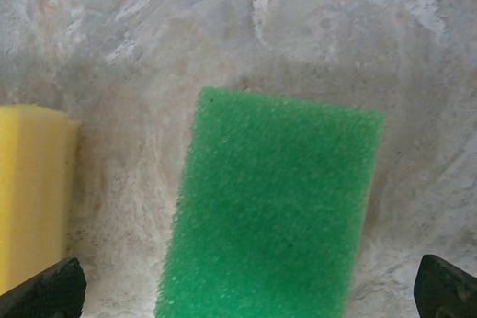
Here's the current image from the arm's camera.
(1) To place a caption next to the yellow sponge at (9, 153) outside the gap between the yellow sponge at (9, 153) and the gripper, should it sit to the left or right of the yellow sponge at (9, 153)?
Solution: Left
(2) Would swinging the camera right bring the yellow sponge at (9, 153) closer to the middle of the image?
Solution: No
